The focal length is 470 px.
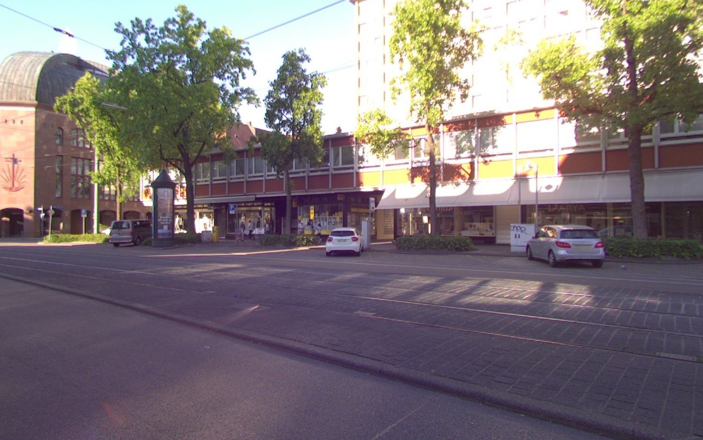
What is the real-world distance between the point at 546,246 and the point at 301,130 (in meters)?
19.6

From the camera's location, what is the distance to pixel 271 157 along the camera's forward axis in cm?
3355

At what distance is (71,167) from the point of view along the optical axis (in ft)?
194

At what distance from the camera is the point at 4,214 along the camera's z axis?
5935cm

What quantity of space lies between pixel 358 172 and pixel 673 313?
2728cm

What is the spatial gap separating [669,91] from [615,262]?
651 cm

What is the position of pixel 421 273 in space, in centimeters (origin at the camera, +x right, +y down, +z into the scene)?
(217, 163, 1469)

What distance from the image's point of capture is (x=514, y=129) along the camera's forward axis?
27647 millimetres

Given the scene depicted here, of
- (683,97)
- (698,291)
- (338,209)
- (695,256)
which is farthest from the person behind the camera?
(338,209)

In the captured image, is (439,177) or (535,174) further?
(439,177)

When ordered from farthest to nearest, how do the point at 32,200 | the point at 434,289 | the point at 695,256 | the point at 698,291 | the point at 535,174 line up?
the point at 32,200
the point at 535,174
the point at 695,256
the point at 698,291
the point at 434,289

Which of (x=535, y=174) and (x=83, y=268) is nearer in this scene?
(x=83, y=268)

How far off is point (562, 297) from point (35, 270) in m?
14.8

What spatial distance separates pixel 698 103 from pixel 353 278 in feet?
52.0

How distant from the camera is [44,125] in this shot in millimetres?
56056

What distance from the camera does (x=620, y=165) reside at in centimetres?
2478

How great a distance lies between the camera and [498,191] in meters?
28.0

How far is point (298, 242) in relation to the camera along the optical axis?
1191 inches

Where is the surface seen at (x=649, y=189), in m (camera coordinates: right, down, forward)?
(14.45, -1.46, 23.61)

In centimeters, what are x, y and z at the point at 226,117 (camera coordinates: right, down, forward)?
(-885, -703, 3237)

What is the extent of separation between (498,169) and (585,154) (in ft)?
15.0

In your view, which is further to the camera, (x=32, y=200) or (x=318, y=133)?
(x=32, y=200)

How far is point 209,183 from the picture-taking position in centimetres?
4770
